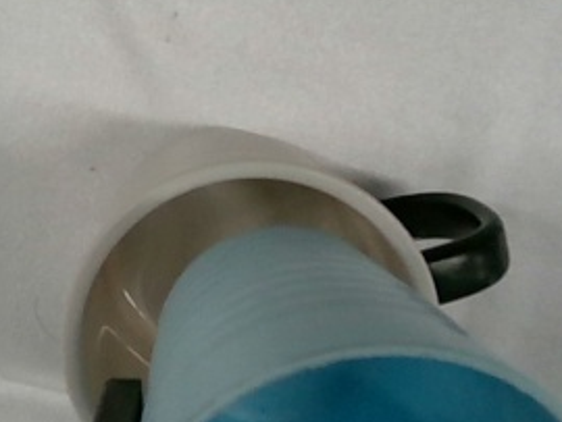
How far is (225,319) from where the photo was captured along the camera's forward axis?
0.495 ft

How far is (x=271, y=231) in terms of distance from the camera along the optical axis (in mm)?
211

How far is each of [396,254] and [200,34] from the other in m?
0.10

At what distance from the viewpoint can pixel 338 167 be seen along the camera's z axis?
0.28m

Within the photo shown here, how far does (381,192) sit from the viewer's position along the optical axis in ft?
0.95

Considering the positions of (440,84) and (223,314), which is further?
(440,84)

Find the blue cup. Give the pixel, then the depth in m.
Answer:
(361, 418), 0.199 m

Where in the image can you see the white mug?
(223, 233)

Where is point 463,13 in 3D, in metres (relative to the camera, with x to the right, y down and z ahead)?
(0.062, -0.068, 0.279)

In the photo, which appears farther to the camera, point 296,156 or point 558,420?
point 296,156

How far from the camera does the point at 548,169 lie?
296 millimetres

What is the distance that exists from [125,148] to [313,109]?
66 mm

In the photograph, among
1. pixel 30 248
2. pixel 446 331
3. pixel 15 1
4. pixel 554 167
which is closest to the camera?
pixel 446 331

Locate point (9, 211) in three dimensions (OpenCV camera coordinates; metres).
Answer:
(-0.094, 0.000, 0.272)

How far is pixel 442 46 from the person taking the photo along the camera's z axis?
280 mm

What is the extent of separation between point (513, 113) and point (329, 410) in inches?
5.41

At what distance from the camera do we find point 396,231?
251 millimetres

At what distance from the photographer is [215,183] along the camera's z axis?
0.28 meters

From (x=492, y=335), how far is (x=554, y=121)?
0.08 meters
